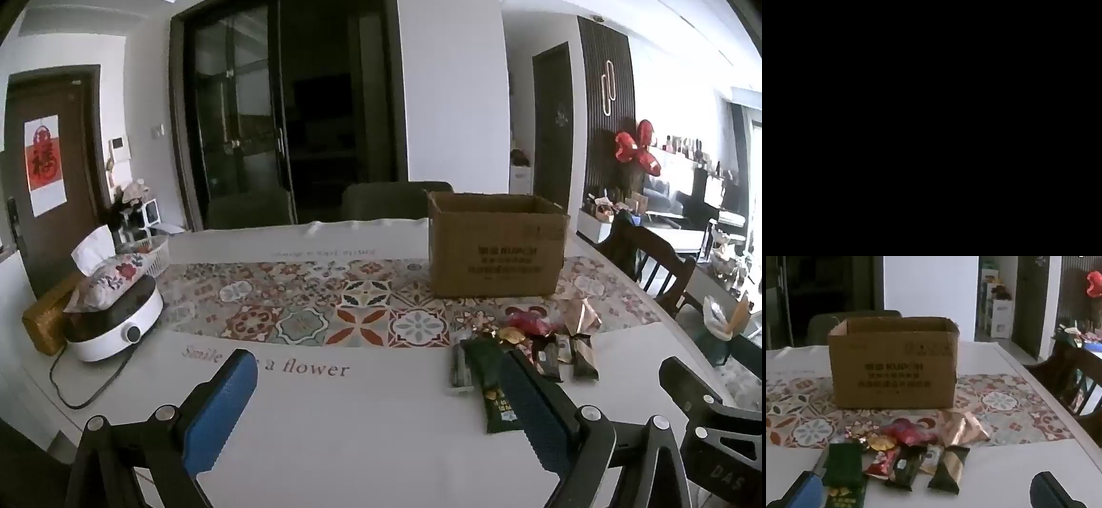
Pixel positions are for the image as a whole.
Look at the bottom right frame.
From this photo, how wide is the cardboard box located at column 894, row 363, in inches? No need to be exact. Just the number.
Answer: 9
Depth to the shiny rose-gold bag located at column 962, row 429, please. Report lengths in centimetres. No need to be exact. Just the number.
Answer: 39
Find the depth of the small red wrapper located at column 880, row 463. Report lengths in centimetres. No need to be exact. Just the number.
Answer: 34
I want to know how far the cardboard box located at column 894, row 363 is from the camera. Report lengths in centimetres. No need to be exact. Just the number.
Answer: 44
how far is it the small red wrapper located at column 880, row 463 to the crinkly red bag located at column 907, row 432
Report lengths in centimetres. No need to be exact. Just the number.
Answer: 7
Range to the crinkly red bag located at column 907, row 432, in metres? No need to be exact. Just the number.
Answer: 0.39
